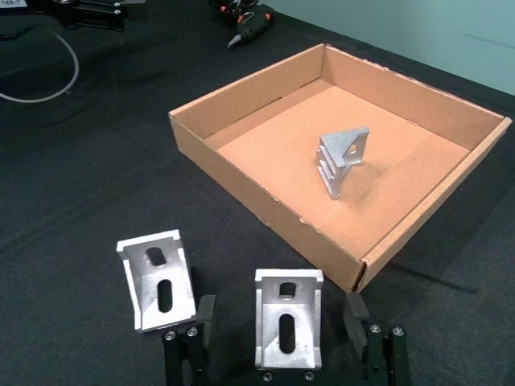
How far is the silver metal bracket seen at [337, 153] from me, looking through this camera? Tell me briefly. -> That's 23.9 centimetres.
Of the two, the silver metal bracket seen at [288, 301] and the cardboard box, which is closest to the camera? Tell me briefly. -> Should be the silver metal bracket.
